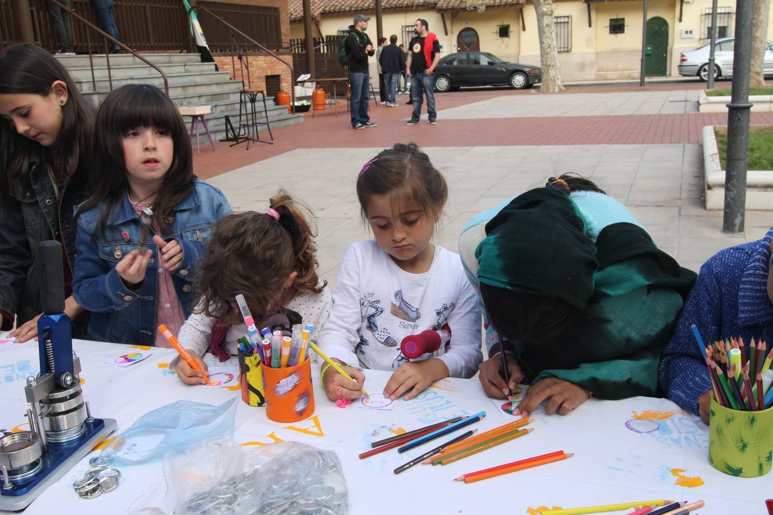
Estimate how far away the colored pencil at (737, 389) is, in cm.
124.9
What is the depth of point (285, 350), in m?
1.56
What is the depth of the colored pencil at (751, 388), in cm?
123.5
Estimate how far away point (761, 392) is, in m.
1.24
